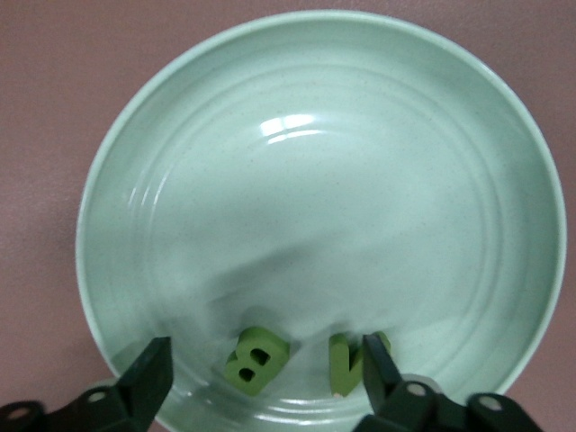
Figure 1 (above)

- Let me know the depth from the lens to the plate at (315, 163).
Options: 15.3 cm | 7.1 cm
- 15.3 cm
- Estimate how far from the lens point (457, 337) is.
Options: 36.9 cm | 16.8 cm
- 16.8 cm
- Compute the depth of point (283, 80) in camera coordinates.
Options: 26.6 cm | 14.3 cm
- 14.3 cm
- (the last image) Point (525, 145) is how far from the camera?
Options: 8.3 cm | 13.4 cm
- 13.4 cm
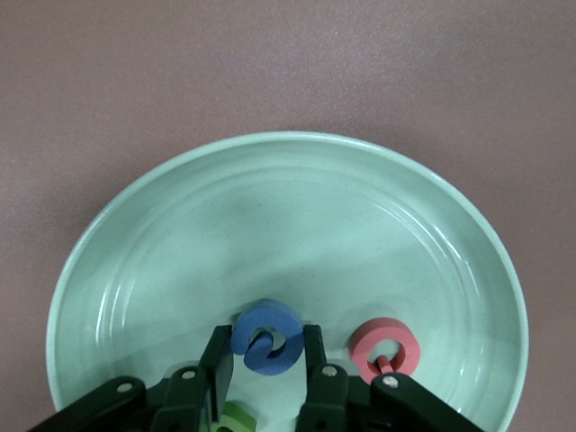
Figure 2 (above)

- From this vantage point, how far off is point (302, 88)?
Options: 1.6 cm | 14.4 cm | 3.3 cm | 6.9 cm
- 14.4 cm
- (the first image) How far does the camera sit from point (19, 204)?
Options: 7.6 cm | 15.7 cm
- 15.7 cm
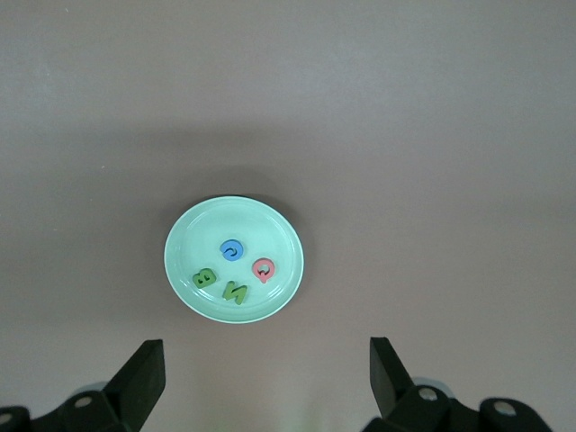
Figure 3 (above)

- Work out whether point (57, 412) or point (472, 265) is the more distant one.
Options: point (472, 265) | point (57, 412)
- point (472, 265)
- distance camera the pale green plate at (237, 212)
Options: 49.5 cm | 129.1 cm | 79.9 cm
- 49.5 cm
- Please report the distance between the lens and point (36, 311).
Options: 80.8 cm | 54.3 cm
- 54.3 cm
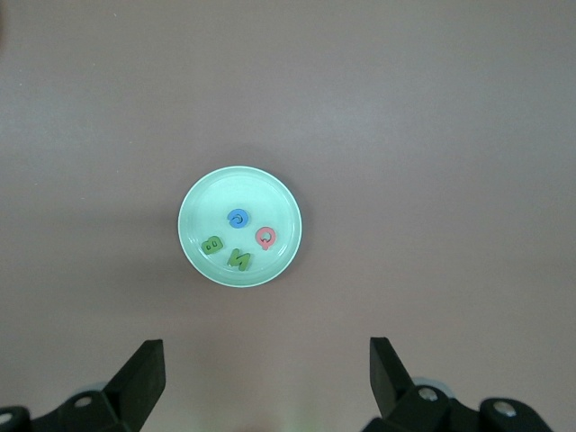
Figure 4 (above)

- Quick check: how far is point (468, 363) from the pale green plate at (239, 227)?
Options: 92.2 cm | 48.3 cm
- 48.3 cm
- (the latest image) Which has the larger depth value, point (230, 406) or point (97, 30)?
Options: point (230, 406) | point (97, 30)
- point (230, 406)
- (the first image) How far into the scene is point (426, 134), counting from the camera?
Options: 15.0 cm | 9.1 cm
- 15.0 cm
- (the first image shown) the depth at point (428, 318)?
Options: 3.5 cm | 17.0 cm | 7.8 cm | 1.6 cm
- 17.0 cm
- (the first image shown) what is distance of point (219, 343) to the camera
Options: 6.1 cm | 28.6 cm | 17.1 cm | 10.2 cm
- 17.1 cm
